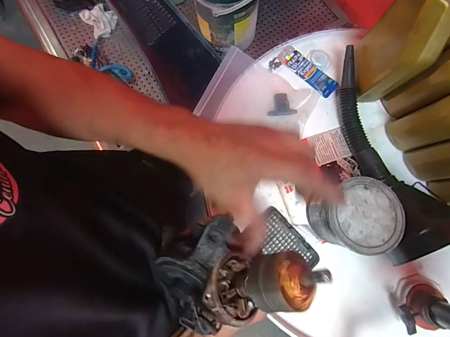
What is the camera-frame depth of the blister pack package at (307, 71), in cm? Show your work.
Edges: (281, 50), (333, 92)
True size parallel to the image plane ≈ 13.3 cm
Size in pixels = sqrt((333 - 281)^2 + (92 - 50)^2) = 67 px
Focal length ≈ 260 px
Distance = focal length * true size / size in pixels = 260 * 13.3 / 67 = 51.6 cm
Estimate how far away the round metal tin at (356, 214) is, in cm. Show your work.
Edges: (306, 215), (405, 216)
True size parallel to the image plane ≈ 15.2 cm
Size in pixels = sqrt((405 - 306)^2 + (216 - 215)^2) = 99 px
Distance = focal length * true size / size in pixels = 260 * 15.2 / 99 = 39.9 cm
